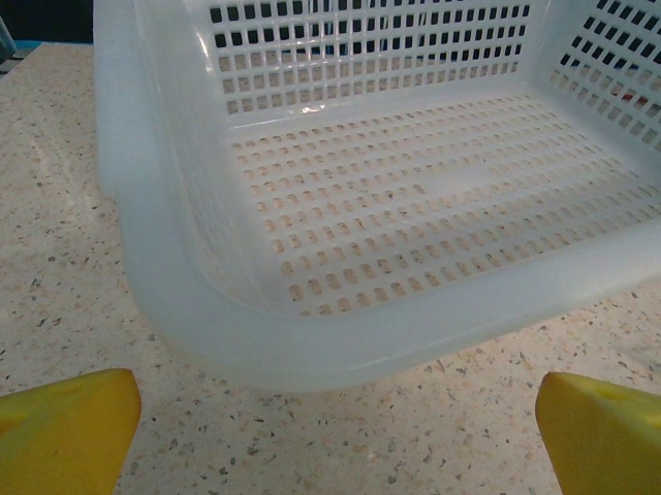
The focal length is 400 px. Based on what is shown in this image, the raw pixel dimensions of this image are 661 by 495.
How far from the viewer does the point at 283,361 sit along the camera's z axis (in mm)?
84

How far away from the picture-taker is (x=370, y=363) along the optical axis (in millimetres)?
87

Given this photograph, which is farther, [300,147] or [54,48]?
[54,48]

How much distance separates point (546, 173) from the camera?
26.6cm

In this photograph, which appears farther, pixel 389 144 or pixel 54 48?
pixel 54 48

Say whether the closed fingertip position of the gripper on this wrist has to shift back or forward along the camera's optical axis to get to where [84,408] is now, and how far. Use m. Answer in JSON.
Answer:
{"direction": "back", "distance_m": 0.017}

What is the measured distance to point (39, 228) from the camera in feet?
0.723

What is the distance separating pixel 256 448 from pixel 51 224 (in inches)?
6.77

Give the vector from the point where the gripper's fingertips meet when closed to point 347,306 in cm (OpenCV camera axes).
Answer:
(0.7, -0.5, 10.2)

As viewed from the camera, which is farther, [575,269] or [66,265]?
[66,265]

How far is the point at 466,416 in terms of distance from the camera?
6.46 inches

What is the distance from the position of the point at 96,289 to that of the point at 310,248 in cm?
10.8

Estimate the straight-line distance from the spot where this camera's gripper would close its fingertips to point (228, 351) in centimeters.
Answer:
2.7

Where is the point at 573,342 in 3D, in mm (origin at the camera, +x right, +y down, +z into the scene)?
(116, 46, 190)

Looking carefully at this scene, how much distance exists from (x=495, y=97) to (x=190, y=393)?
318mm

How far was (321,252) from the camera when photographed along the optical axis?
21.3 cm

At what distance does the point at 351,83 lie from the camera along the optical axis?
1.013 ft

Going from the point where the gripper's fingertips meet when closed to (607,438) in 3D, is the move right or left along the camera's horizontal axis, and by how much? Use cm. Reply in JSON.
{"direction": "right", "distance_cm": 4.8}

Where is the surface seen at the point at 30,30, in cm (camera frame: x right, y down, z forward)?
(-30.3, -21.9, 40.2)

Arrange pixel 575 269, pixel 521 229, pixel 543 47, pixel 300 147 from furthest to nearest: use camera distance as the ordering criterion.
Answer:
pixel 543 47 > pixel 300 147 > pixel 521 229 > pixel 575 269

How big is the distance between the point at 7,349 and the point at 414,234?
0.201m

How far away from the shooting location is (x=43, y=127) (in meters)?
0.285

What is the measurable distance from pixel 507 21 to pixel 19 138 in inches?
14.85

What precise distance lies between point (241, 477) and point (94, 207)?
0.572 ft

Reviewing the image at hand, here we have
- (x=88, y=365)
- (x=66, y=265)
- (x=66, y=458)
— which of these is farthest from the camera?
(x=66, y=265)

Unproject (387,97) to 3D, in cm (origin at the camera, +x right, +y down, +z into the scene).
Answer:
(4.6, -12.0, 32.2)

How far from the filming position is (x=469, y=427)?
0.161 meters
